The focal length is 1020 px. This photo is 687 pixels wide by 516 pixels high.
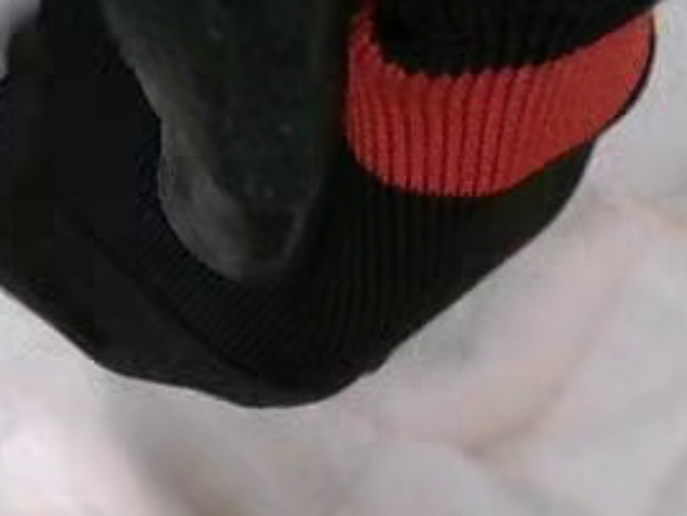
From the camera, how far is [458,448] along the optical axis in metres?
0.870

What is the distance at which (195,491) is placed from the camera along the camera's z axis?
0.836 meters

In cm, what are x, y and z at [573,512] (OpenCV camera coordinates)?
(20.6, 22.8, 91.5)

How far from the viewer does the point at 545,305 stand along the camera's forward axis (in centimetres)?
84.3

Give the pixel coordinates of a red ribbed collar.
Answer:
(491, 116)

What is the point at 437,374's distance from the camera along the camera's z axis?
0.844 meters

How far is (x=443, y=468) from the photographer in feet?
2.868

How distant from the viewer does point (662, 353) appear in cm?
87.9

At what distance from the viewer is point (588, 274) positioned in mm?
841

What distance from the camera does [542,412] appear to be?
87.4cm
